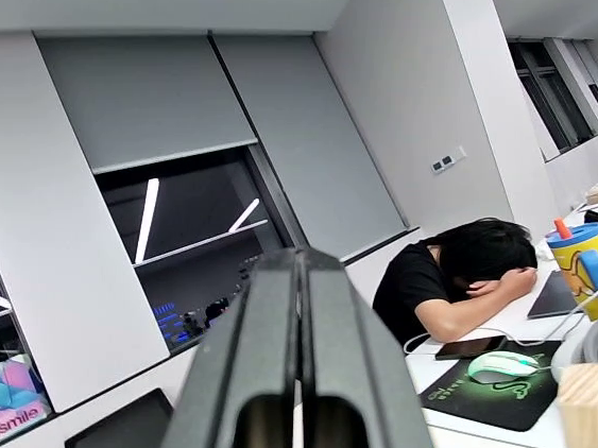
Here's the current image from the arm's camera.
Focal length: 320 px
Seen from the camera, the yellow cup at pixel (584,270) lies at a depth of 55.3 cm.
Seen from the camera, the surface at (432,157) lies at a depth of 251.9 cm.
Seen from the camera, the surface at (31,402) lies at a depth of 137.0 cm.
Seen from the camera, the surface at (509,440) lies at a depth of 45.6 cm.
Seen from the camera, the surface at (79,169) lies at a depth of 174.4 cm.
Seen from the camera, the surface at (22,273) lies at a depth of 148.3 cm.
